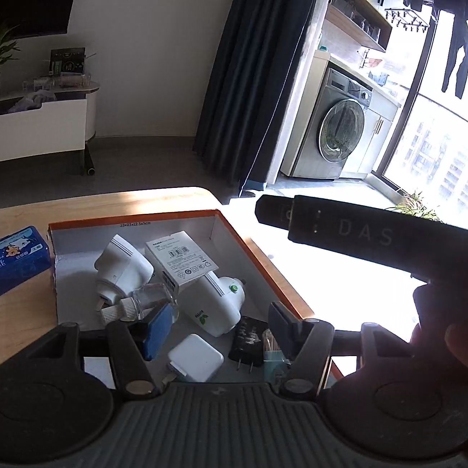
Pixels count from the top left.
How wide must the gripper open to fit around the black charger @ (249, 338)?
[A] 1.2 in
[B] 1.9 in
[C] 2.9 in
A
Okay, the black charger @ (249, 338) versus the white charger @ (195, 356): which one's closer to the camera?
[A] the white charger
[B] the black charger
A
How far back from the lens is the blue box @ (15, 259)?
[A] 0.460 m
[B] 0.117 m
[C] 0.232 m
C
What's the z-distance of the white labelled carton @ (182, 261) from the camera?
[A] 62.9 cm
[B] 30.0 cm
B
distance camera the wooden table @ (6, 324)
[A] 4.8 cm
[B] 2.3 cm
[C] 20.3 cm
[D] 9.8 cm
C
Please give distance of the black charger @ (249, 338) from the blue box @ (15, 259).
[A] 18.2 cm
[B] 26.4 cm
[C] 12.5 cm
B
